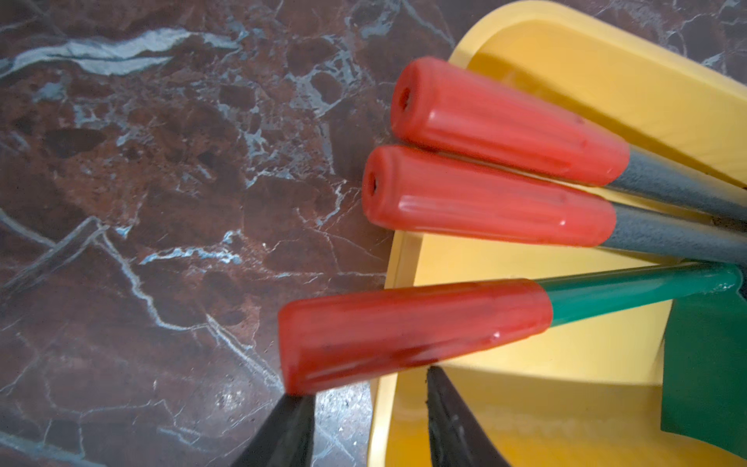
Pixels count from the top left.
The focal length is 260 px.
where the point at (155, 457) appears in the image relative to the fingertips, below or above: below
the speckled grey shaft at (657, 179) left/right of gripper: right
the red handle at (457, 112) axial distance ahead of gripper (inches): 1.0
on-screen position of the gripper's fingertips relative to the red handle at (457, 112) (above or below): below
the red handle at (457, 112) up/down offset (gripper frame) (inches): 3.2 up
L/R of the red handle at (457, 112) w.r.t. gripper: right
